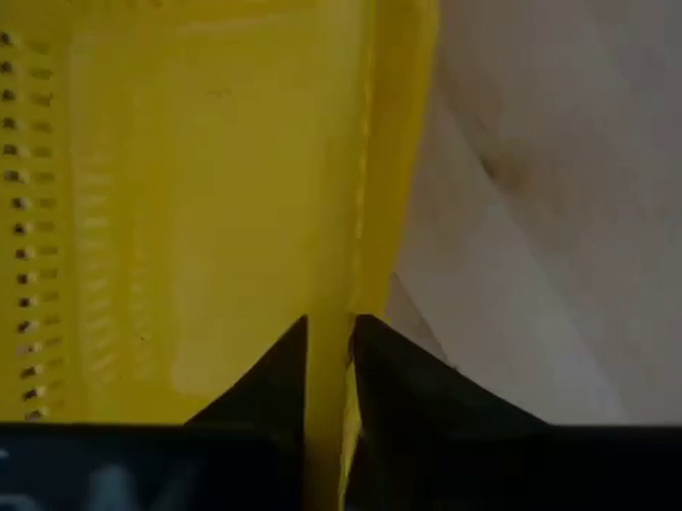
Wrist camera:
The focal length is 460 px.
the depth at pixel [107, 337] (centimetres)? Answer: 19.6
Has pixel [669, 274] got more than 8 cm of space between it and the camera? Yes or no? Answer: Yes
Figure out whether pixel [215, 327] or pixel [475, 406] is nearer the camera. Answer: pixel [475, 406]
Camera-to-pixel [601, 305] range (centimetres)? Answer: 17.0
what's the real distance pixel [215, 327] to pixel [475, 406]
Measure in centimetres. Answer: 14.9
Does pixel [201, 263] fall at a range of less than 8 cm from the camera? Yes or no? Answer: No
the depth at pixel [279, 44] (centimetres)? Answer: 16.1
